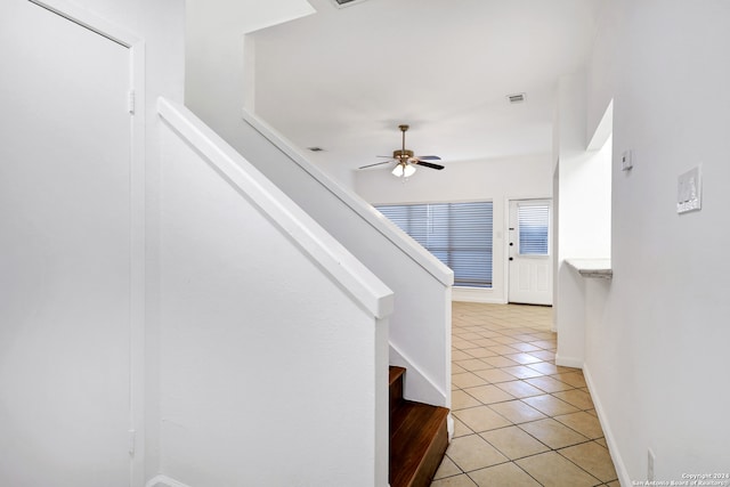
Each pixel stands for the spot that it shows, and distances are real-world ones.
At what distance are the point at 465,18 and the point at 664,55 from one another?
5.28 feet

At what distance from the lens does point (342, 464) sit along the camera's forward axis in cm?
117

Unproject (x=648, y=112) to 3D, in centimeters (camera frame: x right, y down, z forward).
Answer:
(106, -49, 142)

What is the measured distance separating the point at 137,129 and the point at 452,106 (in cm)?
347

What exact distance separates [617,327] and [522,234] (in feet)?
16.8

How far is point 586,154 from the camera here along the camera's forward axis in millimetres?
3289

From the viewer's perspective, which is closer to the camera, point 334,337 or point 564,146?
point 334,337

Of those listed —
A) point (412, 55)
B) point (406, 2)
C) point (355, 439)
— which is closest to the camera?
point (355, 439)

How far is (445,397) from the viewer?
2062 millimetres

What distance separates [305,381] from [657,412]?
120 cm

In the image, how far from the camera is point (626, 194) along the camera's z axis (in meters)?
1.76

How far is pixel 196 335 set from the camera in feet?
4.74

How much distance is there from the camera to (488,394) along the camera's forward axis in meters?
2.75

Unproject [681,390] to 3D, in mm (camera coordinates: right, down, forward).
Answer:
(922, 428, 1106)

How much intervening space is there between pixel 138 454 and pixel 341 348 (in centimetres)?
101

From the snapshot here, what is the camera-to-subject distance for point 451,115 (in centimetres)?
449

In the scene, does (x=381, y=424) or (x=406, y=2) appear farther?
(x=406, y=2)

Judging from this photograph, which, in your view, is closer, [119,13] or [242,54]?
[119,13]

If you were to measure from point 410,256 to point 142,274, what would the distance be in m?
1.25

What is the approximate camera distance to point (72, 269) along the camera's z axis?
1298 millimetres

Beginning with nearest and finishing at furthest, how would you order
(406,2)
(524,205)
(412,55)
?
(406,2) → (412,55) → (524,205)

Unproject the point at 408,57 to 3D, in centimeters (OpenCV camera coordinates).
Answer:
(36, -153, 312)

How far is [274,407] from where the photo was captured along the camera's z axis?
1.28m
